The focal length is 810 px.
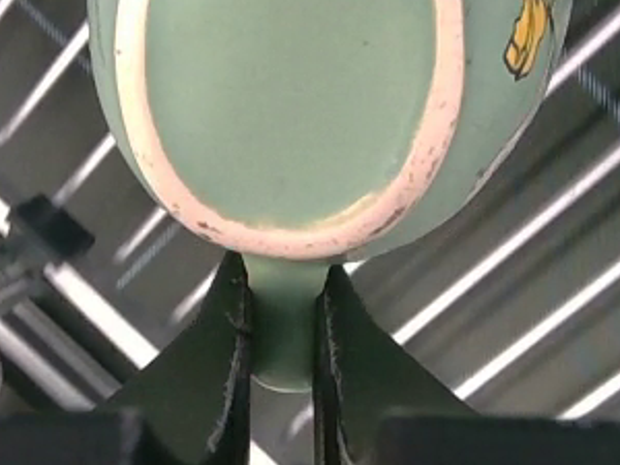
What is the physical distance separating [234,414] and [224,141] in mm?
33

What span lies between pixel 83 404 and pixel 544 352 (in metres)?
0.169

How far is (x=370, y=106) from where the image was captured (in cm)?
9.5

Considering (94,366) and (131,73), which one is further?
(94,366)

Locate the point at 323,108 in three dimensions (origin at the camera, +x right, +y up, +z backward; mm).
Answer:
(2, 15, -96)

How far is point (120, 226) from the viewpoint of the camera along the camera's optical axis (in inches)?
11.01

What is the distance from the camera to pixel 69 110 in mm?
270

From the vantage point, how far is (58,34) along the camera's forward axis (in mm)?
262

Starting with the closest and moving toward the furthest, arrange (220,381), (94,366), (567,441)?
(567,441) → (220,381) → (94,366)

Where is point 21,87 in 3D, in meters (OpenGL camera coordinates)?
(-0.098, 0.049, -0.271)

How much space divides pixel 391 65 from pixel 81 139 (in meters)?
0.199

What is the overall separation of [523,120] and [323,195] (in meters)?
0.035

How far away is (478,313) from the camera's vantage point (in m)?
0.261

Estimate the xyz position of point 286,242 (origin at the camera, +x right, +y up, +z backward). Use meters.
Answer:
(-0.003, -0.001, -0.103)

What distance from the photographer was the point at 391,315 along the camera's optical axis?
0.879ft

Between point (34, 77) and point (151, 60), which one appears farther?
point (34, 77)

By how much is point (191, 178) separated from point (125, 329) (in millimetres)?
120

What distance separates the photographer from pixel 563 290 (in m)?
0.252

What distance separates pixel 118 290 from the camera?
0.219 metres

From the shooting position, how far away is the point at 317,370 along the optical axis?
116 millimetres

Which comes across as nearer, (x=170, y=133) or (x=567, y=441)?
(x=567, y=441)

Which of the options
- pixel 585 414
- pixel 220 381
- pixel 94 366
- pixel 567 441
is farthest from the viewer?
pixel 94 366

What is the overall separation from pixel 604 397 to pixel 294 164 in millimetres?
198
